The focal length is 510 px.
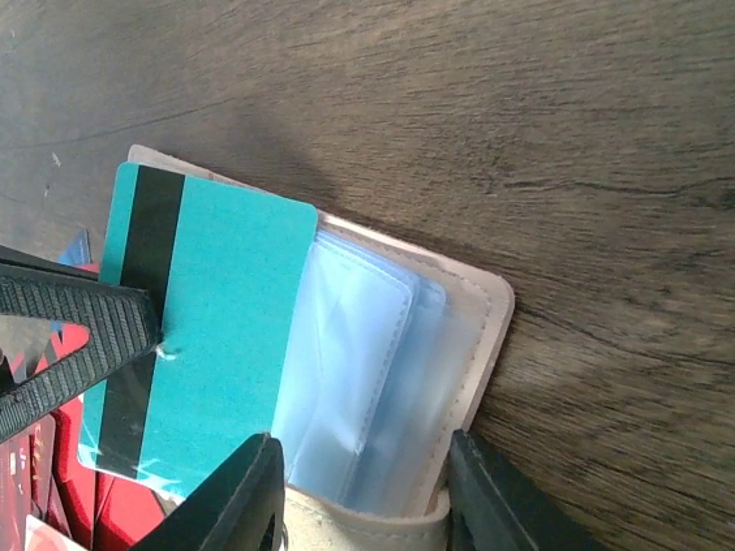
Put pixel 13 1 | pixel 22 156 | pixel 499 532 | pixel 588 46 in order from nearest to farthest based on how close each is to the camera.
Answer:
pixel 499 532, pixel 588 46, pixel 22 156, pixel 13 1

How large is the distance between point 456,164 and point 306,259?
0.041m

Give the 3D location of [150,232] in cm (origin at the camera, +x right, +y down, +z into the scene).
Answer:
(-5.5, -1.1, 12.7)

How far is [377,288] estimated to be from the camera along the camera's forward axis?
0.339ft

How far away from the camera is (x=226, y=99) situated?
0.159 meters

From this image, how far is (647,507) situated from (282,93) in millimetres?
127

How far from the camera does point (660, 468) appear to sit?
0.254 feet

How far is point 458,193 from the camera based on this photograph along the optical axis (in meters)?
0.103

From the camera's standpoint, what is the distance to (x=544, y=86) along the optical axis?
93 mm

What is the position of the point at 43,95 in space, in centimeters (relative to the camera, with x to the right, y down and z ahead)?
(-18.2, -10.1, 28.0)

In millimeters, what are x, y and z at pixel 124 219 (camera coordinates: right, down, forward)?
(-62, -14, 127)

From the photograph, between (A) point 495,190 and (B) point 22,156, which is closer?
(A) point 495,190

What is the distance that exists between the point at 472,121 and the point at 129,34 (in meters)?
0.175

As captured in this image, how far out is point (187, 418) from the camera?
5.10 inches

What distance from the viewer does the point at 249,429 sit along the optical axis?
126 millimetres

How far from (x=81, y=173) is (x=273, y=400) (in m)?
0.177

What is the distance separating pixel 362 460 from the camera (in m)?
0.101

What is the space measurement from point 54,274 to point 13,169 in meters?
0.243

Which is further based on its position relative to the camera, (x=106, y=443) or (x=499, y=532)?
(x=106, y=443)

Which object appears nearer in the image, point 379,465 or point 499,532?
point 499,532

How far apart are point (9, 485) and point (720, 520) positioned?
0.305 m

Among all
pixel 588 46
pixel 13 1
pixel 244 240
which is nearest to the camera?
pixel 588 46

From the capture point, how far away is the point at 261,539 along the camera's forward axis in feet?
0.275
